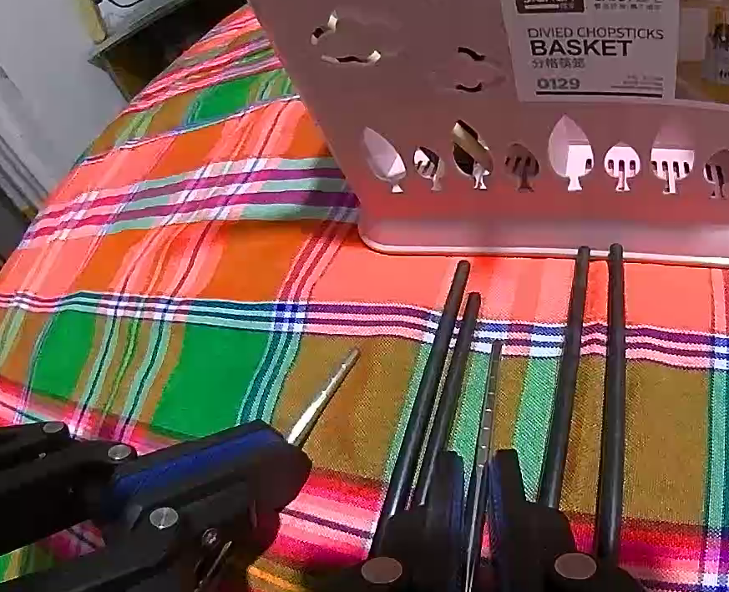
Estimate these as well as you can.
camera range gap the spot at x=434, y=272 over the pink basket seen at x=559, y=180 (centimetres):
3.0
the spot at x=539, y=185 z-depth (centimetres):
14.0
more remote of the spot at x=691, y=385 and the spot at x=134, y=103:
spot at x=134, y=103
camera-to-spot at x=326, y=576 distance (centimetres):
12.0
